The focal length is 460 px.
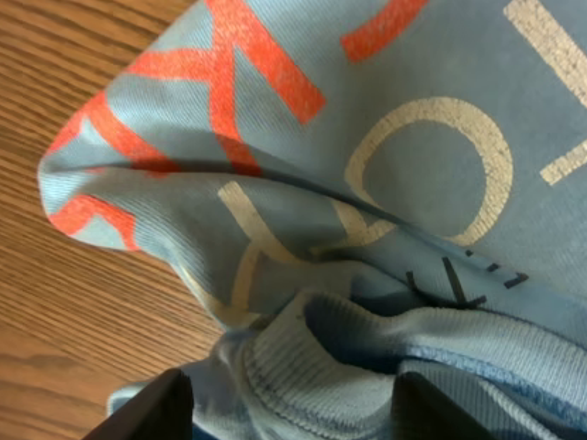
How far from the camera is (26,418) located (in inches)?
8.55

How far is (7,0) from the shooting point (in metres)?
0.16

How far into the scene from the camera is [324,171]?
11.1 cm

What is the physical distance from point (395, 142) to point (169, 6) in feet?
0.31

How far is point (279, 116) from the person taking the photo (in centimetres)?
10.8

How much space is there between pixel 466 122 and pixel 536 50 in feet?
0.06

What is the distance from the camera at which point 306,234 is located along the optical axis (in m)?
0.12

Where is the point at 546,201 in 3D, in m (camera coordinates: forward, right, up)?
(0.096, 0.053, 0.004)

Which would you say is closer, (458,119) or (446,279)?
(458,119)

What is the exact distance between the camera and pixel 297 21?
10.1cm

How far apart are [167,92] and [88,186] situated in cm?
3.3

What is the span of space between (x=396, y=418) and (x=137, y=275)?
123 millimetres

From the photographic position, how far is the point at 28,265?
0.19 meters

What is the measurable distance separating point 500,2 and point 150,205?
0.295 feet

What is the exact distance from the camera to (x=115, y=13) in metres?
0.16

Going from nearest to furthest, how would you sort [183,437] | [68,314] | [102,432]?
[102,432] → [183,437] → [68,314]

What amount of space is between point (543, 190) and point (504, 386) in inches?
2.05

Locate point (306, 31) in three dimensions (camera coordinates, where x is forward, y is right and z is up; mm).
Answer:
(101, 3, 41)

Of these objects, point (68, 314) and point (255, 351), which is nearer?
point (255, 351)

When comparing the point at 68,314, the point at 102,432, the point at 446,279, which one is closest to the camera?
the point at 102,432

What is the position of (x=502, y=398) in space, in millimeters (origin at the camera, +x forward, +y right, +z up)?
(114, 53, -45)

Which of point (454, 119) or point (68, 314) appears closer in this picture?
point (454, 119)

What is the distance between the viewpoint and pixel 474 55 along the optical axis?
0.303 ft
